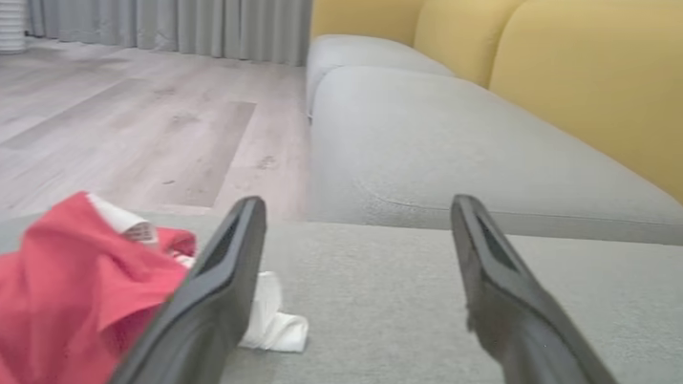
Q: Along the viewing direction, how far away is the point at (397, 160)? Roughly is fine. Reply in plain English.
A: Roughly 70 cm.
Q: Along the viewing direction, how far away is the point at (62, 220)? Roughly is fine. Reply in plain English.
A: Roughly 21 cm.
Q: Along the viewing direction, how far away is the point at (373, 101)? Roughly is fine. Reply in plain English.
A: Roughly 104 cm.
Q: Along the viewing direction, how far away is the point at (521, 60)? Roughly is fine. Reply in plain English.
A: Roughly 141 cm.
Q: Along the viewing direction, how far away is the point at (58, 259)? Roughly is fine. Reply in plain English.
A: Roughly 21 cm.
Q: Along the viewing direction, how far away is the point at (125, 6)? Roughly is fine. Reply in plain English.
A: Roughly 333 cm.
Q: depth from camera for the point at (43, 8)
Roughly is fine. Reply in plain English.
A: The camera is 328 cm from the point at (43, 8).
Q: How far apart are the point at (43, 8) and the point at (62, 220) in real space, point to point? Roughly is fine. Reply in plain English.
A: Estimated: 388 cm.
